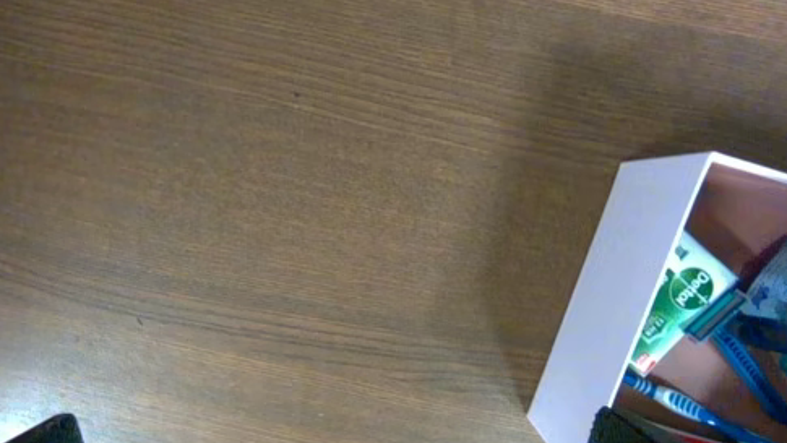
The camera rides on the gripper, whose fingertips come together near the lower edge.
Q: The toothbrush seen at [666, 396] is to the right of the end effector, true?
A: Yes
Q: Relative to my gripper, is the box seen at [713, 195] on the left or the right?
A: Right
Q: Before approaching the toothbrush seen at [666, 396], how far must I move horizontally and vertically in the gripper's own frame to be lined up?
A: 8.6 inches right and 6.8 inches down
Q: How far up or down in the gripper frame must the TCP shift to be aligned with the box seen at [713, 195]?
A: 1.8 inches down
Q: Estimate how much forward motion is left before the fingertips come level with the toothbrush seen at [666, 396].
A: 8.2 inches
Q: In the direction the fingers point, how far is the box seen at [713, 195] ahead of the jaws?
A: 10.4 inches
